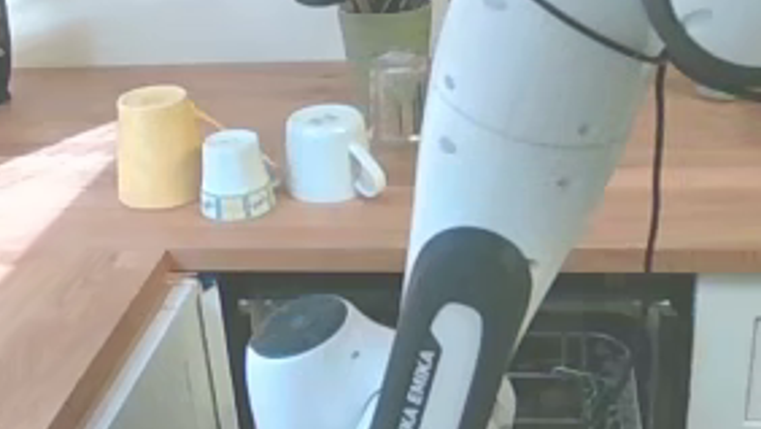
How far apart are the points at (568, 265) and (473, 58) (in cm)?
12.4
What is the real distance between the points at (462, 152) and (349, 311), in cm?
16.6
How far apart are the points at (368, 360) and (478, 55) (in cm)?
22.4
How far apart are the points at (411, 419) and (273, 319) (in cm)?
12.3
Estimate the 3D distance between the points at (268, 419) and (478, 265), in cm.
21.4
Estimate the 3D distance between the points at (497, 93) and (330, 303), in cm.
21.2
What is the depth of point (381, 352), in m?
0.703
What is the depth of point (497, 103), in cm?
57.6
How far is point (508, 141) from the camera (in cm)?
57.5
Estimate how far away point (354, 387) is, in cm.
70.4
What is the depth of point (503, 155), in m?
0.576
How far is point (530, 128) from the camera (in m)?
0.571
